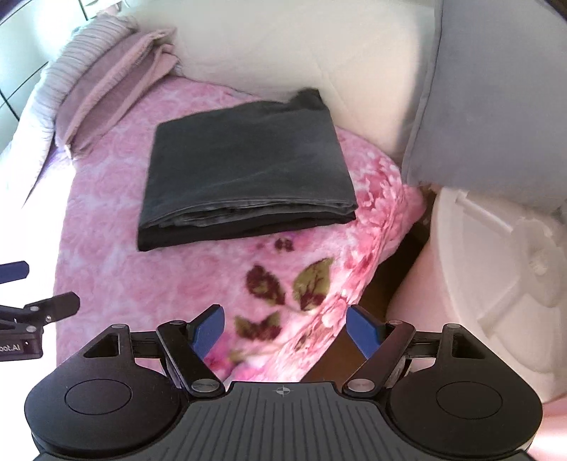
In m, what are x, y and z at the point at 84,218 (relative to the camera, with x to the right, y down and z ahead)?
(-0.345, -0.048, 0.348)

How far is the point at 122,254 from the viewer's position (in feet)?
1.028

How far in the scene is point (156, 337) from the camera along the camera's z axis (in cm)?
7.9

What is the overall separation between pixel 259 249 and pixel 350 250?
100mm

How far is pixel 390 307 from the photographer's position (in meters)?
0.549

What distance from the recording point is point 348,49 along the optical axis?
0.874 feet

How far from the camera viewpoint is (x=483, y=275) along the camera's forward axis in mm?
230

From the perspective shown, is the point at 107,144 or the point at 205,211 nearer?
the point at 205,211

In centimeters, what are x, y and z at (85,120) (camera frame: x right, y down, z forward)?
(-42.5, -26.7, 38.7)

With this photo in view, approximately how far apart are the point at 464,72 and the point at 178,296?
403 millimetres

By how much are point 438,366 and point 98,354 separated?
10.3 centimetres

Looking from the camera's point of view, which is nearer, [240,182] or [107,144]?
[240,182]

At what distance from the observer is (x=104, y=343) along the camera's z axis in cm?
6.8

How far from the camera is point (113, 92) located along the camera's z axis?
0.397 metres

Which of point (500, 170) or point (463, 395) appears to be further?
point (500, 170)

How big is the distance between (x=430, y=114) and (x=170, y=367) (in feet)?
1.067

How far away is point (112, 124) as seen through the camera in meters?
0.429

